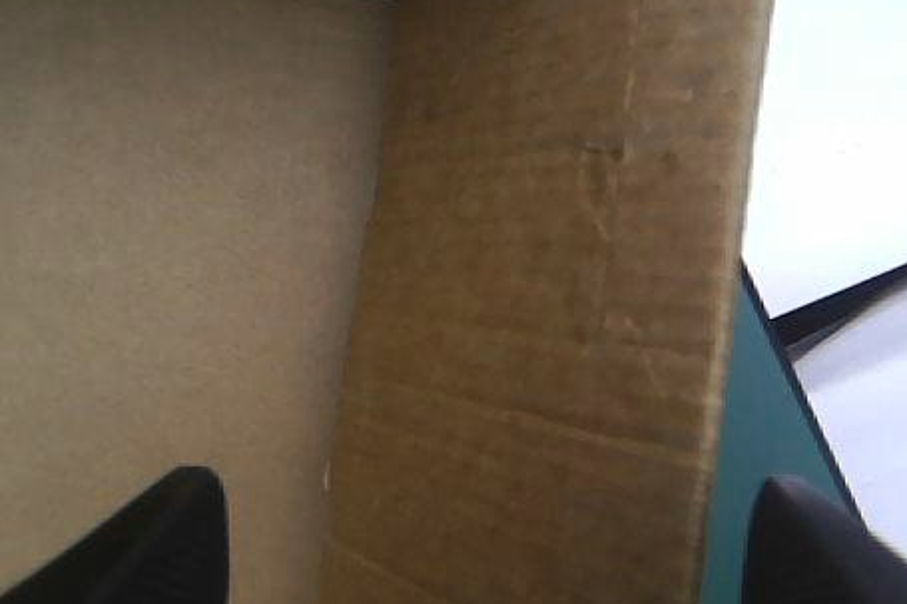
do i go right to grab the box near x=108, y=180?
No.
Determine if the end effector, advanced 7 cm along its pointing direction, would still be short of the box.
Yes.
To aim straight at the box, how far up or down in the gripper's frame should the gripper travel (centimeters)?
Should be 1.2 cm up.
